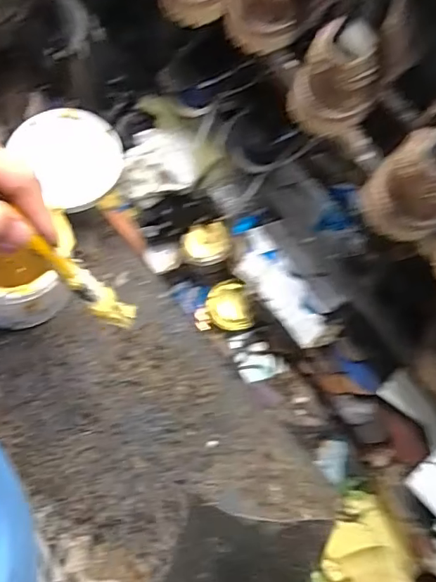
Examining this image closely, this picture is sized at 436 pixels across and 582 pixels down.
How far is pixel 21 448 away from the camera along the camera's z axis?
451 mm

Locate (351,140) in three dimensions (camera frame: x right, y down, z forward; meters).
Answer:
(0.153, -0.174, 0.621)

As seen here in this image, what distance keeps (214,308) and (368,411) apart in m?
0.35

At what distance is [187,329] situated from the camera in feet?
1.83

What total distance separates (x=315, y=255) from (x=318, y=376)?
0.737 ft

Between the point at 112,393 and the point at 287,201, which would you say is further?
the point at 287,201

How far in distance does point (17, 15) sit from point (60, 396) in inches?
18.11

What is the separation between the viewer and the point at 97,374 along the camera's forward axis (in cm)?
49.8

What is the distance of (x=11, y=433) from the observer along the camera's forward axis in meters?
0.46

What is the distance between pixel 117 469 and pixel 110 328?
0.470ft

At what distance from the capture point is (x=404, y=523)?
862 millimetres

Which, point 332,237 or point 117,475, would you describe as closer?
point 117,475

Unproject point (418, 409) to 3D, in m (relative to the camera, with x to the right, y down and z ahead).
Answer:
(0.320, 0.193, 0.843)

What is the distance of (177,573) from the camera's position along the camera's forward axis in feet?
0.83

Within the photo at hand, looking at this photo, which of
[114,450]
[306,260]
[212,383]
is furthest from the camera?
[306,260]

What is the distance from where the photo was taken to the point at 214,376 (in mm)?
531

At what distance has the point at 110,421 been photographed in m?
0.48

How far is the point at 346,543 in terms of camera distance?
90.8 centimetres

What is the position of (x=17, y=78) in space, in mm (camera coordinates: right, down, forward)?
(-326, -343, 821)

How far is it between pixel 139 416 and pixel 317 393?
1.896ft

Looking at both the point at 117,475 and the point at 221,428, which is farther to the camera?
the point at 221,428

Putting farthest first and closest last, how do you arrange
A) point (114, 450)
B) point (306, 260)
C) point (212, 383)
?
point (306, 260), point (212, 383), point (114, 450)

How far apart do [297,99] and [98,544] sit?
0.52m
